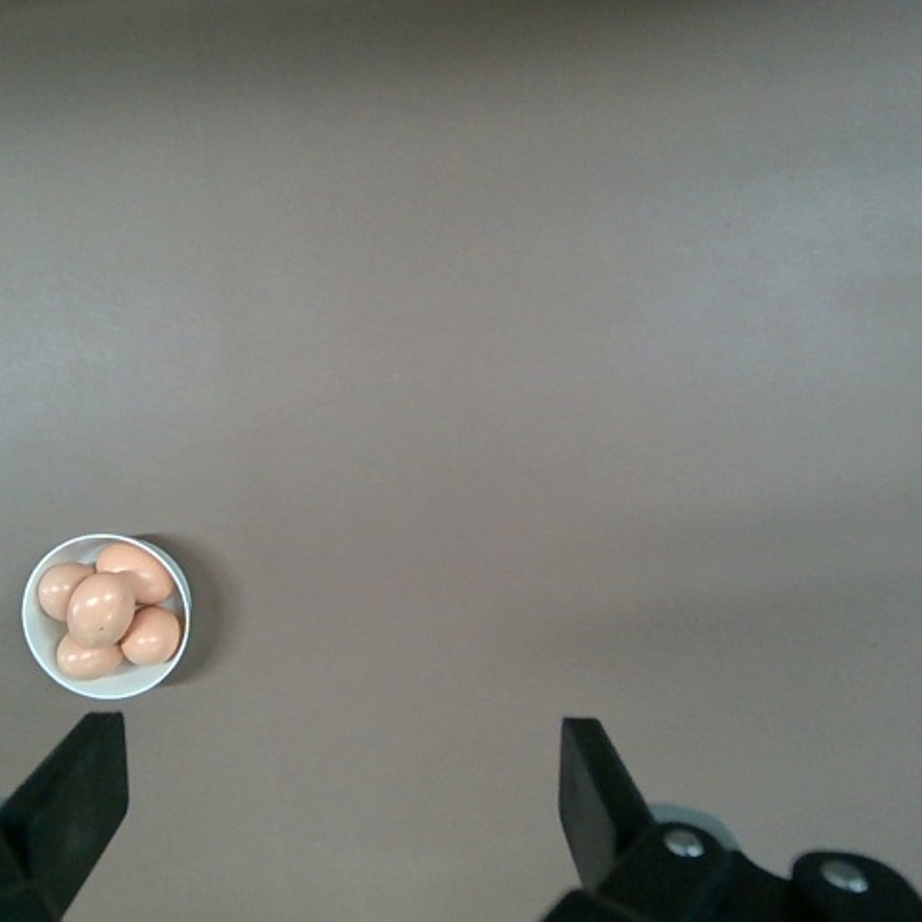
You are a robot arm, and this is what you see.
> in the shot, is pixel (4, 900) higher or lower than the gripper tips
lower
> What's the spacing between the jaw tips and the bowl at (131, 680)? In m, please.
0.426 metres
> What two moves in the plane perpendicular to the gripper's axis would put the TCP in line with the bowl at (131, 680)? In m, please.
left 0.179 metres, down 0.140 metres
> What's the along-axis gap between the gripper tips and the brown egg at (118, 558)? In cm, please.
35.8 centimetres
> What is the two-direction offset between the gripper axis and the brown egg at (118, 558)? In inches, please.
left 7.2 inches, down 1.9 inches
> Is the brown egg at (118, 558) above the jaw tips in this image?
yes
